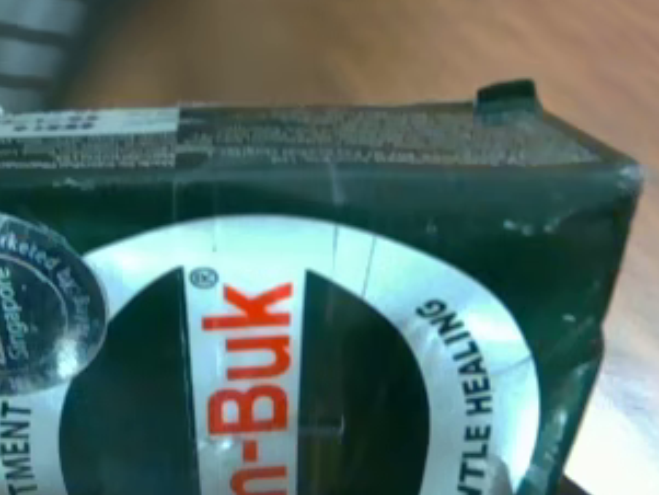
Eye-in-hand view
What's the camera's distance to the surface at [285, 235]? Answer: 2.5 inches.
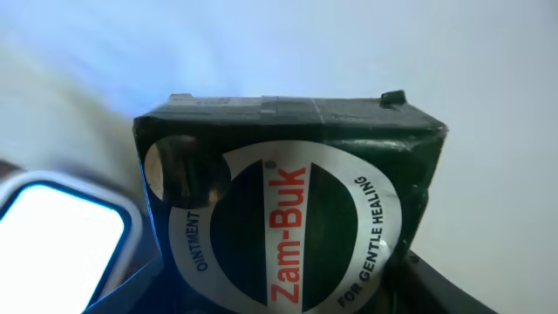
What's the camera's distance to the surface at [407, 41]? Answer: 10.4 inches.
